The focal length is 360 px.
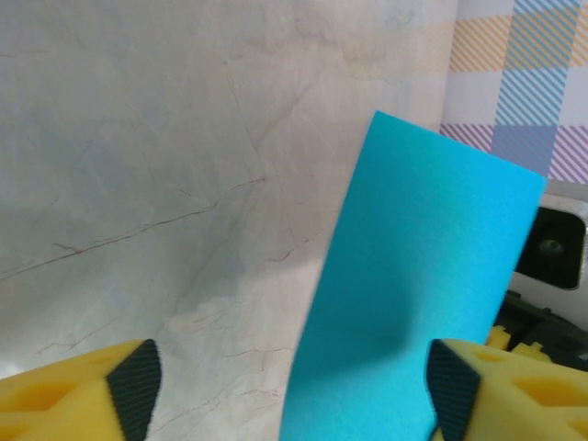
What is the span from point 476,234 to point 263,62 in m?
0.121

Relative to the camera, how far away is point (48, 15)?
91 millimetres

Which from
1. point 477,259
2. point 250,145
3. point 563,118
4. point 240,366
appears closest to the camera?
point 477,259

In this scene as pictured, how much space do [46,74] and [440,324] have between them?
13.0 cm

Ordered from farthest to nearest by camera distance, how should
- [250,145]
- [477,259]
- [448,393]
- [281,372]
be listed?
[281,372]
[250,145]
[477,259]
[448,393]

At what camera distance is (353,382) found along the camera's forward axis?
10.9cm

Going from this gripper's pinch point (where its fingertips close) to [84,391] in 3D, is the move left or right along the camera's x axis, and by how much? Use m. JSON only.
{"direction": "left", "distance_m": 0.037}

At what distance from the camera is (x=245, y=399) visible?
201 millimetres

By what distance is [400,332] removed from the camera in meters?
0.107

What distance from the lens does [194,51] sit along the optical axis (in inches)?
5.22

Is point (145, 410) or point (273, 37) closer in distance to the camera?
point (145, 410)

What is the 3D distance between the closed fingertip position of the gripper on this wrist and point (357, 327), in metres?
0.024

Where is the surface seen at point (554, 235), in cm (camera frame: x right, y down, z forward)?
(11.6, 0.6, 15.5)

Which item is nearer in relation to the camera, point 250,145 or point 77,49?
point 77,49

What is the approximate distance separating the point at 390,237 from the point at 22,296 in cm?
10.2

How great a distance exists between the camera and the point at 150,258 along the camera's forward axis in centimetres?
13.1

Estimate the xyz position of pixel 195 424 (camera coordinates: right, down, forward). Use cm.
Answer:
(-4.4, 9.4, 16.6)

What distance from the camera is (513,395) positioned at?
0.202 ft

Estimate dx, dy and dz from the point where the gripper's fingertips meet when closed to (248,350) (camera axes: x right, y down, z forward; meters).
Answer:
(-0.023, 0.035, 0.103)

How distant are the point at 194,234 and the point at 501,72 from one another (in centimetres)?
63.6

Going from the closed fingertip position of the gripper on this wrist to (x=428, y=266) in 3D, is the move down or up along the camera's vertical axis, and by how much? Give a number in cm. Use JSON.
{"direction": "up", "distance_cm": 2.2}

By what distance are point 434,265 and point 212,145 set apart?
96mm

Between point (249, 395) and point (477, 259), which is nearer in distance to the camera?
point (477, 259)

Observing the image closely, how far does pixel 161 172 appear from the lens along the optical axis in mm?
129

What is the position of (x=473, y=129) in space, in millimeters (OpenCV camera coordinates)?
(315, -158, 611)

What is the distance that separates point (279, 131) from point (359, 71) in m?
0.115

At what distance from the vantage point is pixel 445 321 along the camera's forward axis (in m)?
0.108
